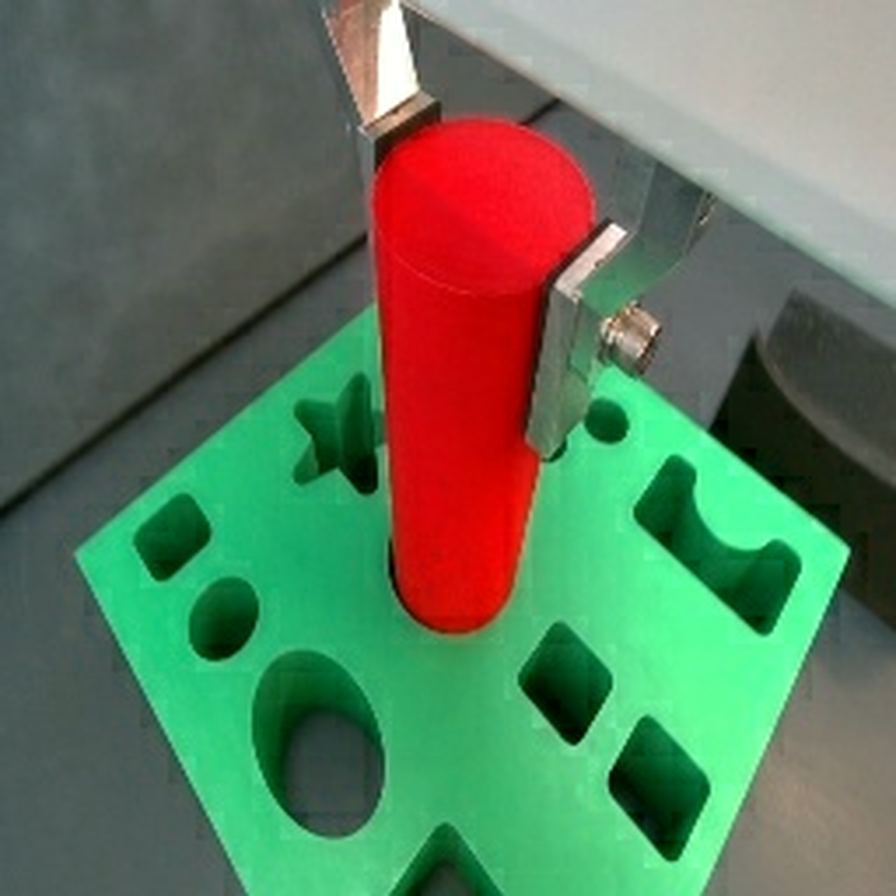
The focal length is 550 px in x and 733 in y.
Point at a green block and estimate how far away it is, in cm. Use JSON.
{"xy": [610, 729], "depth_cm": 19.1}
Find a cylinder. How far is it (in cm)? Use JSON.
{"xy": [474, 218], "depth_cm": 11.8}
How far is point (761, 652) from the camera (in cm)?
20.5
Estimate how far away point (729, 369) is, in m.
0.344
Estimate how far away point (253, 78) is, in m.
0.344
